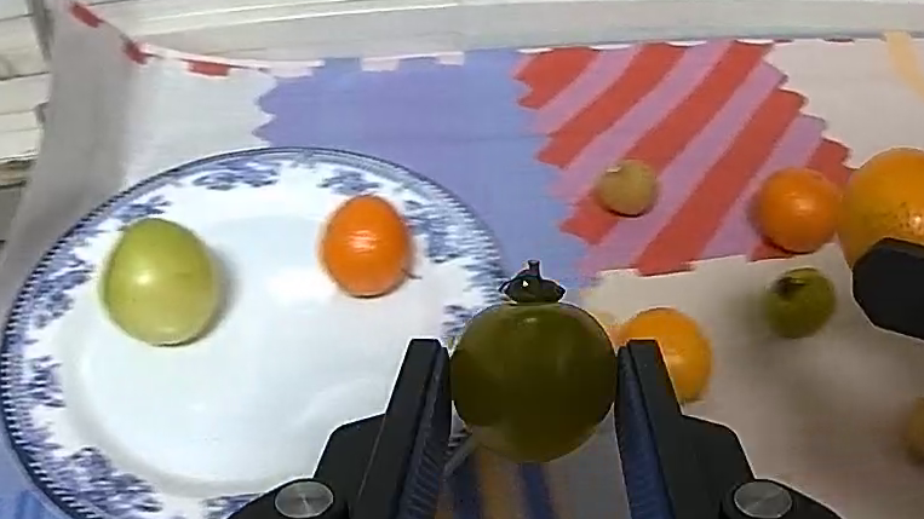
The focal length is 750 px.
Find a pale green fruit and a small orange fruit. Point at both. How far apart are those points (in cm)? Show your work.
Pale green fruit: at (160, 276), depth ~ 25.5 cm
Small orange fruit: at (361, 243), depth ~ 28.8 cm
Offset across the image ~ 7.4 cm
Depth offset = 28.8 - 25.5 = 3.3 cm
Straight-line distance = sqrt(offset across the image**2 + depth offset**2) = sqrt(7.4**2 + 3.3**2) = 8.1 cm
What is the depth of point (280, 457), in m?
0.241
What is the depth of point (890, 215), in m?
0.150
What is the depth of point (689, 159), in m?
0.399
